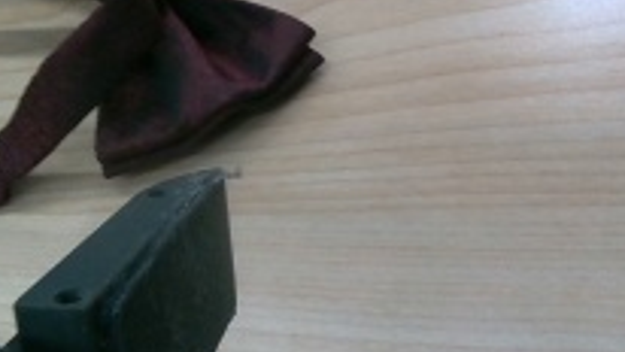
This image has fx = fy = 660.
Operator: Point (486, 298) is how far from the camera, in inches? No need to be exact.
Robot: 5 in from the camera.
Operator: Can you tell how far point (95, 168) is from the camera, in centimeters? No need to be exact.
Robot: Approximately 18 cm.
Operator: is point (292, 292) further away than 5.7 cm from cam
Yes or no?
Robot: Yes
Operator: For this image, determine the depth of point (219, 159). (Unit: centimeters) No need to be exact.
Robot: Its depth is about 17 cm.
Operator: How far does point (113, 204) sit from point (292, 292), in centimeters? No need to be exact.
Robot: I get 5 cm.
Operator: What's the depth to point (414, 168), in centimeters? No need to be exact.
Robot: About 15 cm.
